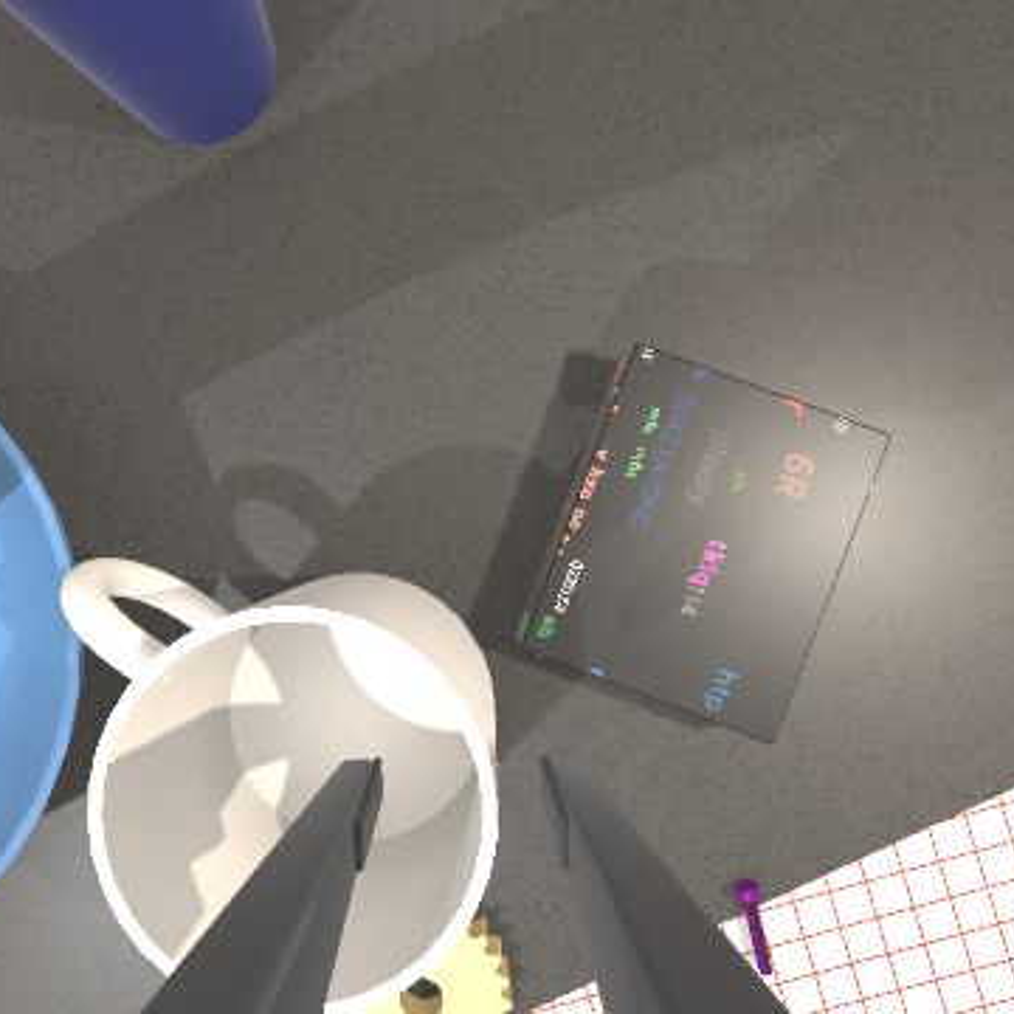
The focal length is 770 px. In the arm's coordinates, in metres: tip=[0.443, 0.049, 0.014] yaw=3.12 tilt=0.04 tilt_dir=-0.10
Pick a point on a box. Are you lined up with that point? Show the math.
Box: pixel (702, 542)
Where the gripper would land: (470, 687)
Error right in the image ~ 0.065 m
Error up in the image ~ 0.044 m
Image right, in the arm's axes = (cos(yaw), sin(yaw)) = (cos(3.12), sin(3.12)) = (-1.000, 0.022)
Image up, in the arm's axes = (-sin(yaw), cos(yaw)) = (-0.022, -1.000)
Move = error right * image right + error up * image up = 0.065 * (-1.000, 0.022) + 0.044 * (-0.022, -1.000) = (-0.066, -0.043) m
Target = tip + move = (0.443, 0.049) + (-0.066, -0.043) = (0.377, 0.006) m
Distance to move = sqrt((-0.066)**2 + (-0.043)**2) = 0.079 m
Lined up (within 0.02 m)? 0.079 >= 0.02, so no
